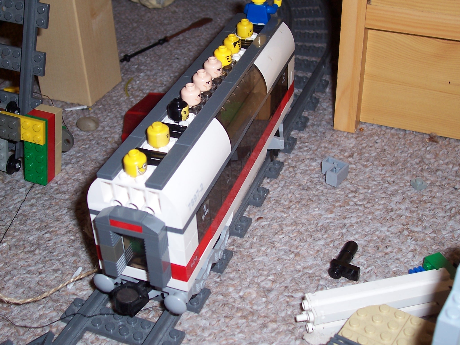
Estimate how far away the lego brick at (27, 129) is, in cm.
41.1
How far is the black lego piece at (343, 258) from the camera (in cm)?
35.9
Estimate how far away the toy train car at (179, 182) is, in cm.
36.6
